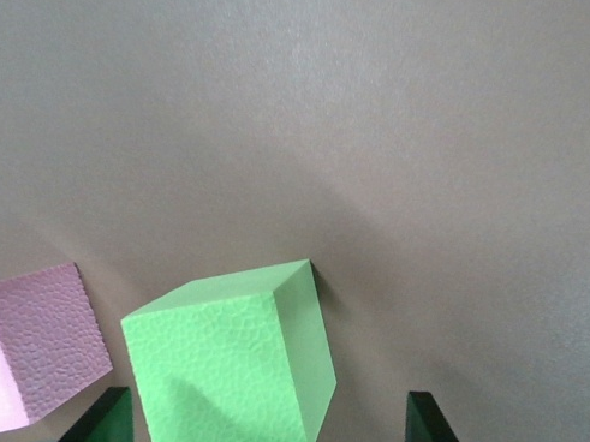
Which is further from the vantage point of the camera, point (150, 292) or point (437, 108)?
point (150, 292)

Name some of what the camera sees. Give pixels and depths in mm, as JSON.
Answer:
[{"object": "green block", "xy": [230, 365], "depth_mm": 159}]

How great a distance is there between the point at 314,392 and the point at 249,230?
78mm

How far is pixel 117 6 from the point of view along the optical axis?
0.218 metres

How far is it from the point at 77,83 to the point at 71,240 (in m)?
0.078

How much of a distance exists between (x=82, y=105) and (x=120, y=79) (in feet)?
0.079

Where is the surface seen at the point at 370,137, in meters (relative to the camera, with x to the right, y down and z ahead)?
(0.032, -0.035, 0.199)

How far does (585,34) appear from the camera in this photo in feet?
0.580

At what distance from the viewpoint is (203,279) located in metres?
0.222

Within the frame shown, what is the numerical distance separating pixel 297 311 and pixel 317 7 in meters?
0.126

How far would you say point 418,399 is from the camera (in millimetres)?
140

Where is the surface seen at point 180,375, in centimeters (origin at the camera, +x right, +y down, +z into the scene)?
(-4.1, 5.5, 16.4)

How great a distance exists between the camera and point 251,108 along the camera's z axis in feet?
0.686

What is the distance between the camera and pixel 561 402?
193mm

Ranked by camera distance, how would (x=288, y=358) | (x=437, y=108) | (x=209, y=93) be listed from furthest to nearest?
(x=209, y=93), (x=437, y=108), (x=288, y=358)

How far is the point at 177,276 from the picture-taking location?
0.743 ft

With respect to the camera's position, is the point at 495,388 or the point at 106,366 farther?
the point at 106,366

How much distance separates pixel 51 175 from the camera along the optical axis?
0.236 m
